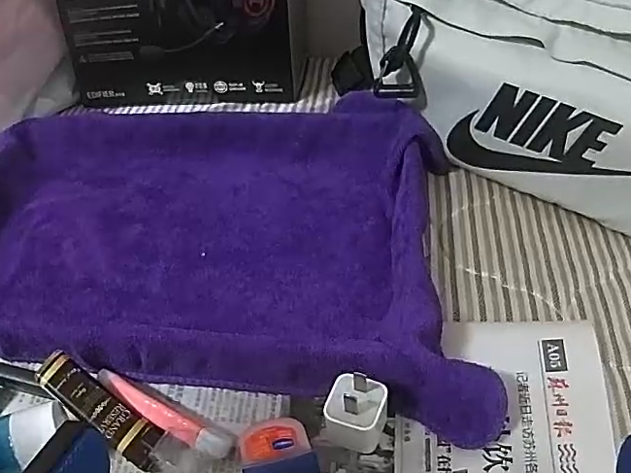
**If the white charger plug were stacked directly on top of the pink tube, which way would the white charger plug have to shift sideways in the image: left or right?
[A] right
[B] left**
B

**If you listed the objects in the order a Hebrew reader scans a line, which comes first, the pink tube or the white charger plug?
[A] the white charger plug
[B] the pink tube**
A

